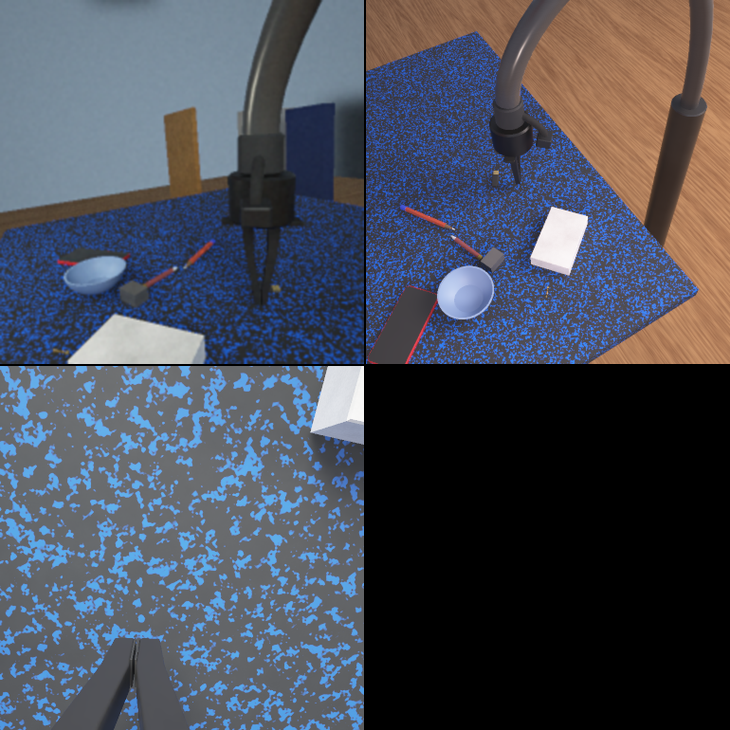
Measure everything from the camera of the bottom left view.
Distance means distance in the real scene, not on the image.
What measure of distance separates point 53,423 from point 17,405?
1.5 centimetres

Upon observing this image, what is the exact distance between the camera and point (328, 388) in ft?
0.48

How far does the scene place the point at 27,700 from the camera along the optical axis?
16.7 cm

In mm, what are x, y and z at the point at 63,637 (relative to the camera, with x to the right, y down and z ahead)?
(-52, 39, 163)

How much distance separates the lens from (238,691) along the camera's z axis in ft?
0.57

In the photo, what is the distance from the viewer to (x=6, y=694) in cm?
16.6

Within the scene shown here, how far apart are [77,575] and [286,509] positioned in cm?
9.2

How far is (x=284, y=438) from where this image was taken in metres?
0.16

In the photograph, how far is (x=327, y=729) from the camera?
18.0cm

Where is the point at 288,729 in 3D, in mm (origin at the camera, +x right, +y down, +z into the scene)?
(50, 85, 179)

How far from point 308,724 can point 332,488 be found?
10.9cm

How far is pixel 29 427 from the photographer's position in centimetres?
14.8

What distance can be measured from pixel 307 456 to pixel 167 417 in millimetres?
60

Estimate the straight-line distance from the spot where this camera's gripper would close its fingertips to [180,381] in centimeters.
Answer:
10.8

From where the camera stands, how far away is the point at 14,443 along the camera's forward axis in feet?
0.49

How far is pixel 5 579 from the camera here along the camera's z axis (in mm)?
157

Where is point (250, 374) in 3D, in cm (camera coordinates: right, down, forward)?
(2.7, -6.9, 15.0)

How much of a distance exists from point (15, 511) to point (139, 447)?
5.8 centimetres

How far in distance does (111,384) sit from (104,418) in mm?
13
